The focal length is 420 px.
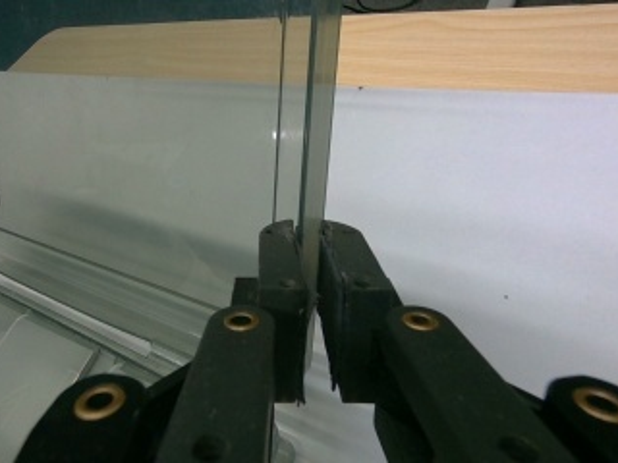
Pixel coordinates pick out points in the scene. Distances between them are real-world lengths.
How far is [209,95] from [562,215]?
0.427 ft

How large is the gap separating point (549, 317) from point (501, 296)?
1.5 centimetres

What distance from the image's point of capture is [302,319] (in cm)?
8.0

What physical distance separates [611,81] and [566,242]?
0.365 ft

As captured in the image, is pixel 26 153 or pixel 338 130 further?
pixel 338 130

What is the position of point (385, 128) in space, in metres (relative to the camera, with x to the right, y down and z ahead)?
(0.036, -0.049, 0.203)

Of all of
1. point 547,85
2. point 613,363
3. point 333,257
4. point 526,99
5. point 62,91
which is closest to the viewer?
point 333,257

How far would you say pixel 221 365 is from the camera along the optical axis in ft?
0.198

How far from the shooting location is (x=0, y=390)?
121mm

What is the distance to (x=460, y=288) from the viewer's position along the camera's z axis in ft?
0.499

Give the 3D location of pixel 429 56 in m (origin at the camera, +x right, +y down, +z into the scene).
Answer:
(0.071, -0.104, 0.255)

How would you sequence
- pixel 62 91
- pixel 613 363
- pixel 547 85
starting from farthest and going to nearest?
1. pixel 547 85
2. pixel 62 91
3. pixel 613 363

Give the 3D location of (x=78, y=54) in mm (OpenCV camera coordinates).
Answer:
(-83, -64, 144)

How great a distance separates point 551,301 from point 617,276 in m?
0.021

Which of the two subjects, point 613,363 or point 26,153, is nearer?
point 613,363

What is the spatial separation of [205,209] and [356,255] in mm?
65

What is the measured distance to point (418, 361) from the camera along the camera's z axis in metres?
0.063

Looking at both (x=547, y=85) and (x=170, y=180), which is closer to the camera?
(x=170, y=180)

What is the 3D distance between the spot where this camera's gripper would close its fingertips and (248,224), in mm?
28

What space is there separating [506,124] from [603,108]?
0.035 m

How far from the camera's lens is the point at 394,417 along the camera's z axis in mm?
72

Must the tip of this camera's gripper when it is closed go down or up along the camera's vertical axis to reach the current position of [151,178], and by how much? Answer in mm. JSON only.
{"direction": "up", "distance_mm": 27}

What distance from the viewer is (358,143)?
202mm

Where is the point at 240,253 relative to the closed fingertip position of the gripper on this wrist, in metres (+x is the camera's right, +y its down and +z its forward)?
(-0.022, -0.001, 0.027)

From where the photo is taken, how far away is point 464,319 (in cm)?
14.6

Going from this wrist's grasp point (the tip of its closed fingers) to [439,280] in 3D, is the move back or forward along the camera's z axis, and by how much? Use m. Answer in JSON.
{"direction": "forward", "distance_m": 0.043}

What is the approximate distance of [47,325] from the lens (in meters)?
0.144
